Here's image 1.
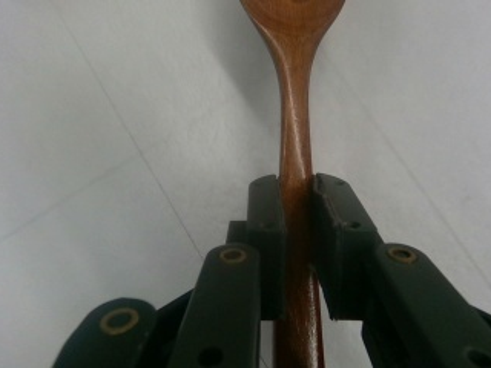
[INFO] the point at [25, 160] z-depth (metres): 0.15
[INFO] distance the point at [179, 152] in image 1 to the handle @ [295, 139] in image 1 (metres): 0.06
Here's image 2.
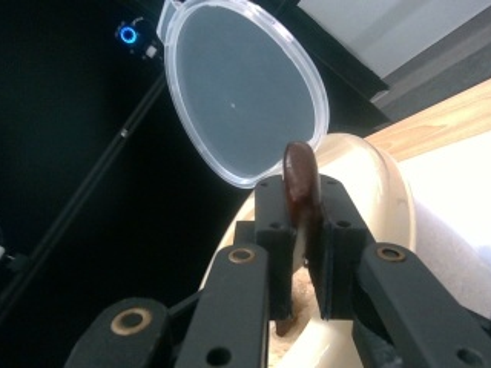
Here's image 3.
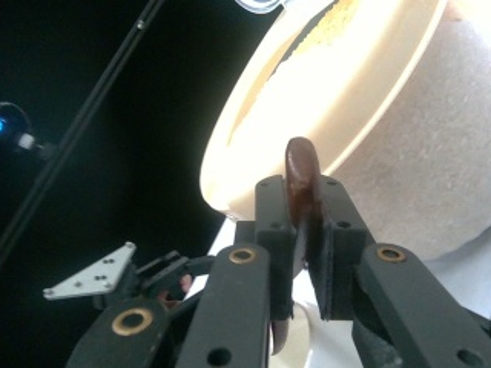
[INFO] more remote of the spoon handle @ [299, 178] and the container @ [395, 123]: container
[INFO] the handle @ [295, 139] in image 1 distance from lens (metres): 0.10
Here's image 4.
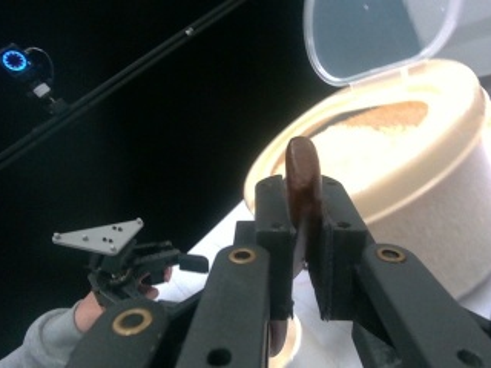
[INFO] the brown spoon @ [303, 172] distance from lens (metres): 0.09
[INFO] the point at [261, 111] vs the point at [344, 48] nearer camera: point at [344, 48]
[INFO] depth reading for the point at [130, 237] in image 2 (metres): 1.19
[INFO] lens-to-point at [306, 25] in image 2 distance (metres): 1.74
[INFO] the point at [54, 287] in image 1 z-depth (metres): 0.14
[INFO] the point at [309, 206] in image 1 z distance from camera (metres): 0.10
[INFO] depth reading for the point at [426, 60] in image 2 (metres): 1.71
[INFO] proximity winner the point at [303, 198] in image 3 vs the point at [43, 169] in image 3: point at [303, 198] in image 3
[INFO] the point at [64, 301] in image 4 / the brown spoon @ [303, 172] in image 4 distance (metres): 1.35
